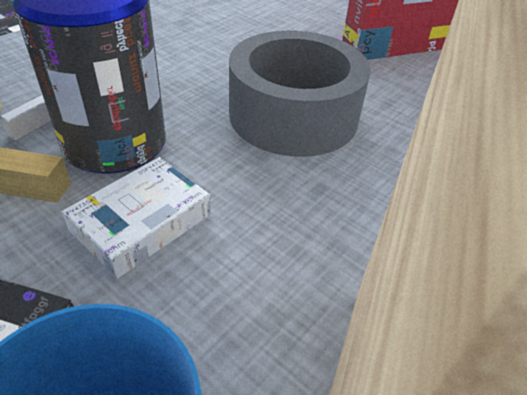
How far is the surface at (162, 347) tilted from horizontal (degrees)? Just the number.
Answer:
90
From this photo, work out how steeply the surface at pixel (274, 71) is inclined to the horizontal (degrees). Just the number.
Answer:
90
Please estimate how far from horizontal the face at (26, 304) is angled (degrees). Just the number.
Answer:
0
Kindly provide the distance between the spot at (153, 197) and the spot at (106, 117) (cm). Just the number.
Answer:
5.7
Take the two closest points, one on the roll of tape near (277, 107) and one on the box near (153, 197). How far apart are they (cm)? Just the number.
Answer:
7.1
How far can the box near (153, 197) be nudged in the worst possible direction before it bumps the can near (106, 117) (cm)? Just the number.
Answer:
1.5
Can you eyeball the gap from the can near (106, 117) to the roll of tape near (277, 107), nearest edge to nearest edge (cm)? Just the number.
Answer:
5.2
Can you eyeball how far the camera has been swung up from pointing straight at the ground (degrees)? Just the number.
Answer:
45
